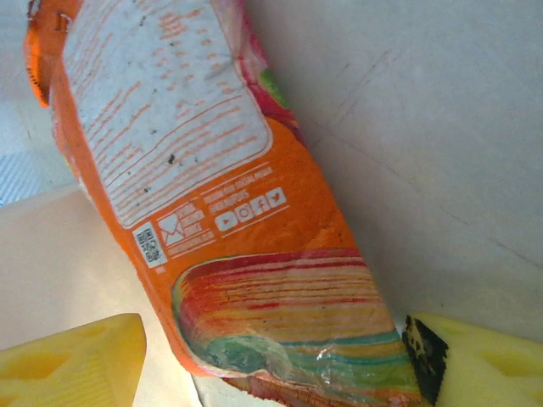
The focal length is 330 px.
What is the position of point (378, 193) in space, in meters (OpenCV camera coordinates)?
(0.028, -0.003, 0.084)

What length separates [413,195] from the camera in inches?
3.08

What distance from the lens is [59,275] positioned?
154 mm

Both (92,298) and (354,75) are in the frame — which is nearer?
(354,75)

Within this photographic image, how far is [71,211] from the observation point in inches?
6.59

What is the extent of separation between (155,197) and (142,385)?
146 millimetres

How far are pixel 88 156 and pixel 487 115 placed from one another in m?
0.10

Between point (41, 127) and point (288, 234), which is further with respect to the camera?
point (41, 127)

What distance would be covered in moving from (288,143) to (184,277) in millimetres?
41

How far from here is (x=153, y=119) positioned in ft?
0.25

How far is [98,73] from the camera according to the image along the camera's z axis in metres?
0.08

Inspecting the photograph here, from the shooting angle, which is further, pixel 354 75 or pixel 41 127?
pixel 41 127

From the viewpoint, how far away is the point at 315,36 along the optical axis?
81 mm

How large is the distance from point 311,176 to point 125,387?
0.07 m

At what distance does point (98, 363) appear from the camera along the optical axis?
0.232ft

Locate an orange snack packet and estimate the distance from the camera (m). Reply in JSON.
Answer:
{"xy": [221, 212], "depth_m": 0.074}

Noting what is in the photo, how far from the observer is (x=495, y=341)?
7.1 centimetres

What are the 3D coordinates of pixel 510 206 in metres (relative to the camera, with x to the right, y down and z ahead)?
(0.048, 0.000, 0.066)
